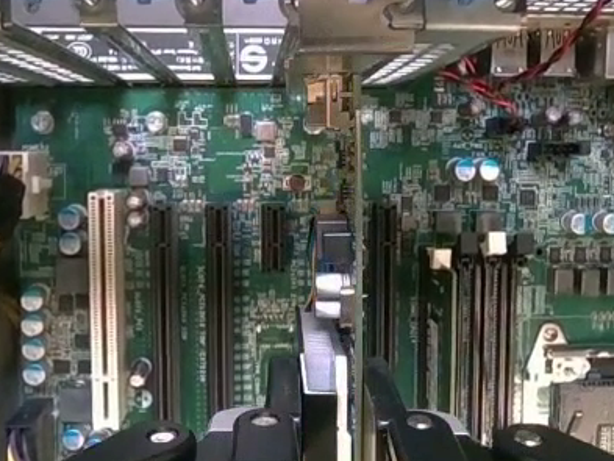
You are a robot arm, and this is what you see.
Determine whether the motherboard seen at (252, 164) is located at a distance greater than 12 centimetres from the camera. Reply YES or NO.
YES
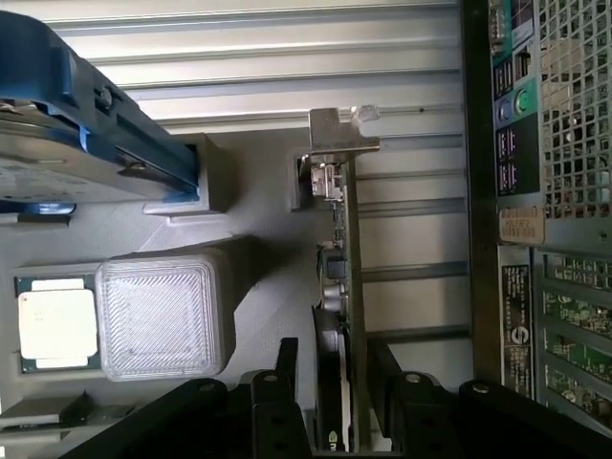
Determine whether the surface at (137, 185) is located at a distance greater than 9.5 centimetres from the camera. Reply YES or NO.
YES
